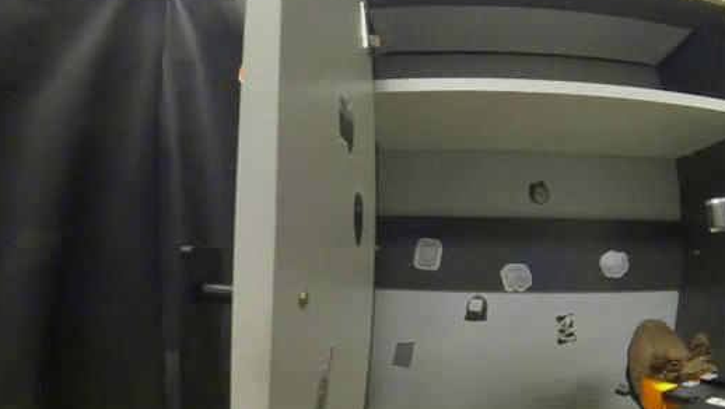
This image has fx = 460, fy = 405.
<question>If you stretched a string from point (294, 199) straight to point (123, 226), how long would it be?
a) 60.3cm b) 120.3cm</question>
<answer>a</answer>
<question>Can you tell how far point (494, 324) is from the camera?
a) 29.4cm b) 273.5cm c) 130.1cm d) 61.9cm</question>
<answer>d</answer>
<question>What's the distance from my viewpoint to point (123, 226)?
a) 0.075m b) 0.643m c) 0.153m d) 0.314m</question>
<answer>b</answer>
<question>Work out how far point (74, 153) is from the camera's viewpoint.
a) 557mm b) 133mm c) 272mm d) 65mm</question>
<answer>a</answer>
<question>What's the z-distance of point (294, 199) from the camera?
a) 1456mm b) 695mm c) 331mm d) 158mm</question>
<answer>d</answer>
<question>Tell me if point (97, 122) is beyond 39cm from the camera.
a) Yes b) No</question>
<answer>a</answer>
